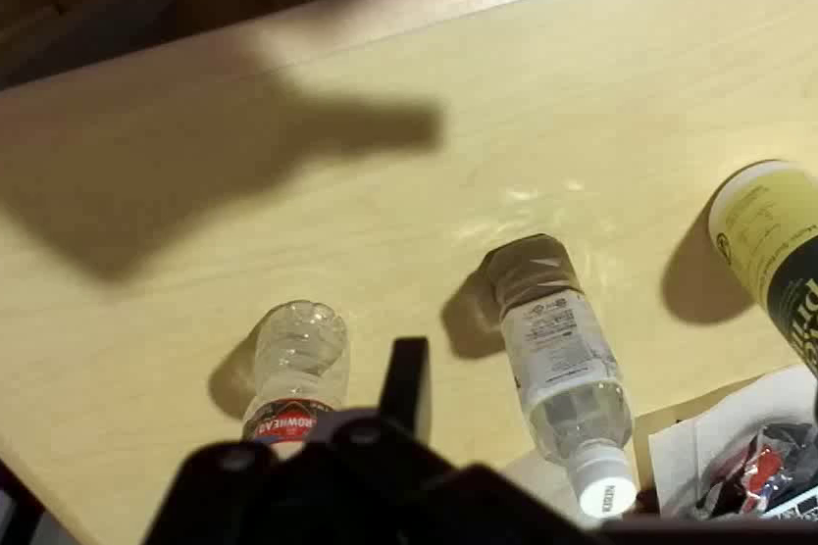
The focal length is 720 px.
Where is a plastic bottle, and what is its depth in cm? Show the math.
Location: (297, 371)
Opposite edges: (252, 368), (347, 376)
Span in the image = sqrt((347 - 252)^2 + (376 - 368)^2) = 95 px
Real span ≈ 6.1 cm
Depth = focal length * real span / span in the image = 720 * 6.1 / 95 = 46.2 cm
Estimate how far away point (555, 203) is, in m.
0.51
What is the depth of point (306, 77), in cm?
43.4
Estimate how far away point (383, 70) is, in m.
0.44
